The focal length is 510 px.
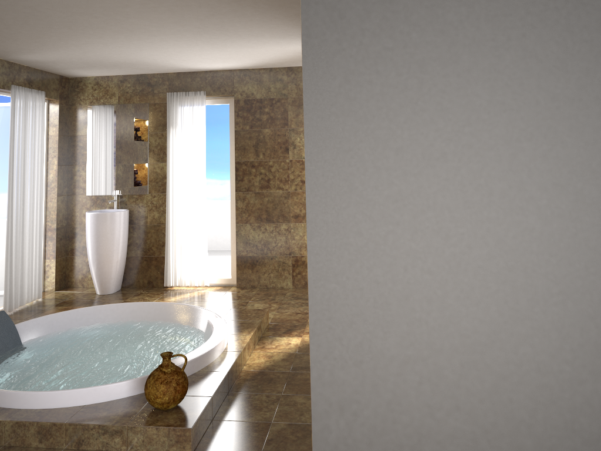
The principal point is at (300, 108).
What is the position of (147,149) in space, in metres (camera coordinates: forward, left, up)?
(6.00, 1.81, -0.48)

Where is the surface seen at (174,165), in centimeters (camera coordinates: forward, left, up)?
(591, 147, -66)

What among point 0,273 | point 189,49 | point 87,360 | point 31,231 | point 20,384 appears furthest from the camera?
point 0,273

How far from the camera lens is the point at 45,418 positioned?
2630 mm

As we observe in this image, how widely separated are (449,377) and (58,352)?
120 inches

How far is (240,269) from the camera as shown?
18.8 ft

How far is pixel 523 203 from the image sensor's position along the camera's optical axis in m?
1.82

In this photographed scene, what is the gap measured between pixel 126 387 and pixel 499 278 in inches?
86.8

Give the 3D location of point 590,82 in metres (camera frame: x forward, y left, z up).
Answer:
(1.83, -1.04, 0.09)

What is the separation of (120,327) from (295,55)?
9.71 ft

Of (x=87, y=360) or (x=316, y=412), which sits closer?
(x=316, y=412)

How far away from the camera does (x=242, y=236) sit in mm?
5768

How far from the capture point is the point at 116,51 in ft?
15.9

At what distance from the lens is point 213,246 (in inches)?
331

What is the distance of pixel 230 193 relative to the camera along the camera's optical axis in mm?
5937

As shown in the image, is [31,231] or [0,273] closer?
[31,231]

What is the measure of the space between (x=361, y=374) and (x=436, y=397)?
0.27 m

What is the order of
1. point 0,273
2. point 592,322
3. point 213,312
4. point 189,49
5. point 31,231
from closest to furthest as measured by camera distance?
point 592,322, point 213,312, point 189,49, point 31,231, point 0,273

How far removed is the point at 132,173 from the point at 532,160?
16.6 ft

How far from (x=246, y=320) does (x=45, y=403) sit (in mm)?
1711

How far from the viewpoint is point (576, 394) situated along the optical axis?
1.73m

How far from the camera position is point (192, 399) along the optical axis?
2.80m
